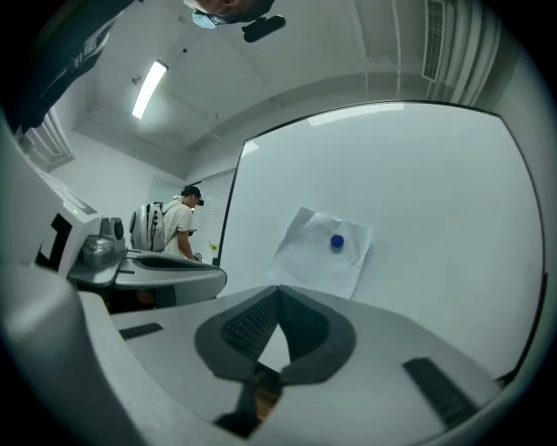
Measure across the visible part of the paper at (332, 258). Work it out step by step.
Actual span ≈ 20.6 cm
Opposite edges: (281, 242), (362, 268)
Span in the image = sqrt((362 - 281)^2 + (268 - 242)^2) = 85 px
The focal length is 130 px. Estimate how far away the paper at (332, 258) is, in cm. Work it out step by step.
Depth = focal length * actual span / span in the image = 130 * 20.6 / 85 = 31.5 cm
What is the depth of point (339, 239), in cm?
28.1
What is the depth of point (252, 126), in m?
2.331
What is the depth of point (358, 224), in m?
0.269
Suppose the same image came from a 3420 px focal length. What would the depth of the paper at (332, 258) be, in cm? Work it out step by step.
Depth = focal length * actual span / span in the image = 3420 * 20.6 / 85 = 828.8 cm
